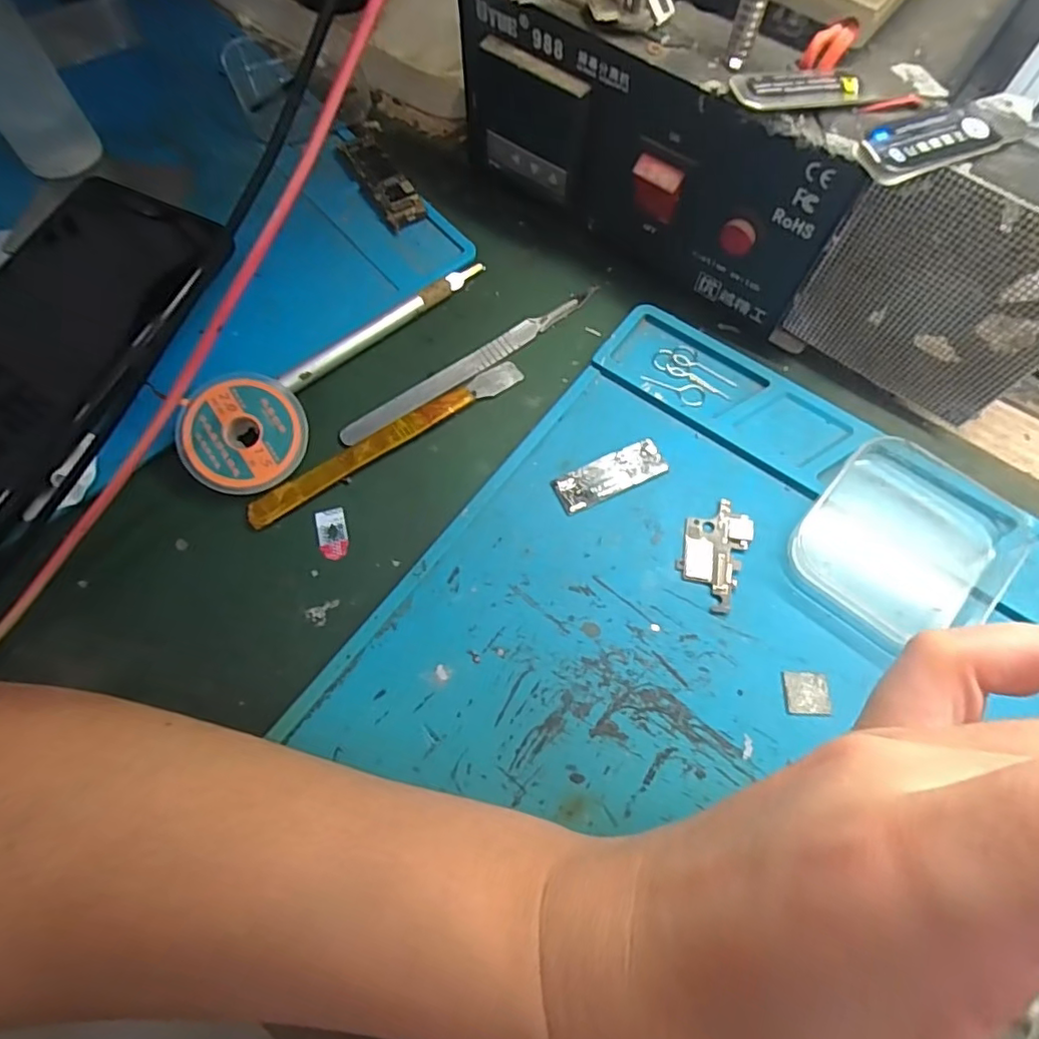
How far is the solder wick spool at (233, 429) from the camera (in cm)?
22.1
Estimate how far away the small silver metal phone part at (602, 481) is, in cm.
22.8
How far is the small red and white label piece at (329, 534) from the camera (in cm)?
21.9
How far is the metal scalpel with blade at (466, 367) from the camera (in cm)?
24.9
